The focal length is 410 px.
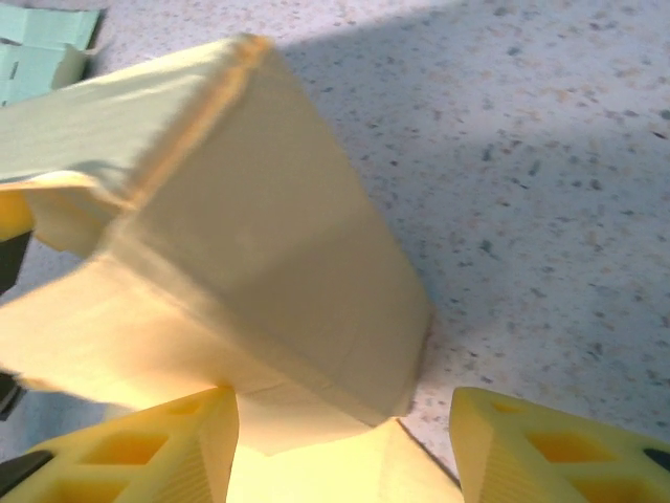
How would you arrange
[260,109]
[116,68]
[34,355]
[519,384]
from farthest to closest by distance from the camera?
[116,68] > [519,384] > [34,355] > [260,109]

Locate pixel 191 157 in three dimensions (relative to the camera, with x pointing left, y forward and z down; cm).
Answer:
(2.1, 6.0, -1.4)

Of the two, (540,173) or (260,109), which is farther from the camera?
(540,173)

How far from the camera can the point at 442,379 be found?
5.23 inches

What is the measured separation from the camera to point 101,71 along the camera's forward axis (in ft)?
1.06

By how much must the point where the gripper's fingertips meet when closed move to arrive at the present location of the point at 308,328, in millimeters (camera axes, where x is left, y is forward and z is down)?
(7, -10, -20)

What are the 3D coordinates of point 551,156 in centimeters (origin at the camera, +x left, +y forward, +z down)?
(-6.6, 12.6, -3.1)

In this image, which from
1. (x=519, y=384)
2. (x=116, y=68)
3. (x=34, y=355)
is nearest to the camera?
(x=34, y=355)

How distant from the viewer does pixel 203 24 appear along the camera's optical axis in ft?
0.82

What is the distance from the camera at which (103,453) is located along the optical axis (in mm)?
68

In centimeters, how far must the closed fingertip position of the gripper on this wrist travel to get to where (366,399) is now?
1.6

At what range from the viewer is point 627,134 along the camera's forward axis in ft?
0.38

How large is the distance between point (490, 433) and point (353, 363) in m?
0.04

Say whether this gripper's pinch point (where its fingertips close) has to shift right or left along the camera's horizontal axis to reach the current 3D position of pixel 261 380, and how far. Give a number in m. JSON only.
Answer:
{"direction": "left", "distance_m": 0.017}

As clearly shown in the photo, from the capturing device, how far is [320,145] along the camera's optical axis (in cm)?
8.1

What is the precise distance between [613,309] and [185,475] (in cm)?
11.1

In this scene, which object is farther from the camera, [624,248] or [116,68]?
[116,68]

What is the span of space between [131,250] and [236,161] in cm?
2.1

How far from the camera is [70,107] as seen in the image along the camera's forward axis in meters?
0.09

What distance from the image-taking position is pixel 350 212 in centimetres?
9.1

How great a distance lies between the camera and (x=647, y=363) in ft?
0.34

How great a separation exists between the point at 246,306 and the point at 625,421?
0.10 metres

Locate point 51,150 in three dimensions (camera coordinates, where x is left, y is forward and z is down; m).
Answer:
(0.052, 0.074, -0.019)

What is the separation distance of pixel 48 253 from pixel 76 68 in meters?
0.15

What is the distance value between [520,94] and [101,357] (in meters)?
0.14

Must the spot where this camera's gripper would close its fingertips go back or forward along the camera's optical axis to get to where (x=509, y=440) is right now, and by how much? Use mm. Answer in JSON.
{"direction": "back", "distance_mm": 28}

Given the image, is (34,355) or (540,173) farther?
(540,173)
